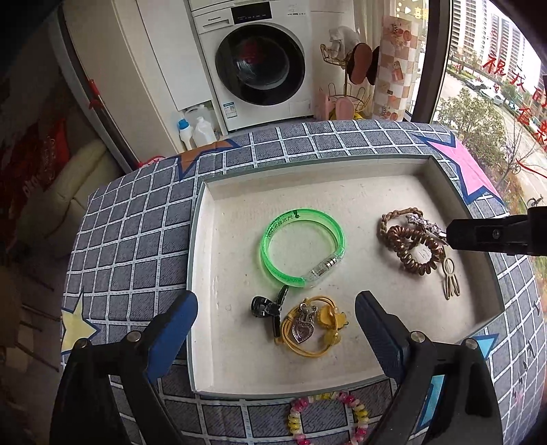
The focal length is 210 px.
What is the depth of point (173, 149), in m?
0.979
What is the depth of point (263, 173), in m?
0.223
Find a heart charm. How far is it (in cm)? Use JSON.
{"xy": [303, 329], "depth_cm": 15.8}
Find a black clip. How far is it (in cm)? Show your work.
Location: (263, 308)
Edge pixels: (251, 306), (280, 311)
Apparent size = √((280 - 251)² + (311 - 306)²) = 29 px
True size ≈ 2.3 cm
Depth = focal length · true size / apparent size = 210 · 2.3 / 29 = 16.7 cm
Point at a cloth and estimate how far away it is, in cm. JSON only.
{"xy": [130, 254], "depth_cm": 22.8}
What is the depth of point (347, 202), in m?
0.220
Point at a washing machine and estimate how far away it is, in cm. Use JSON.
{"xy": [270, 58], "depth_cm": 77.7}
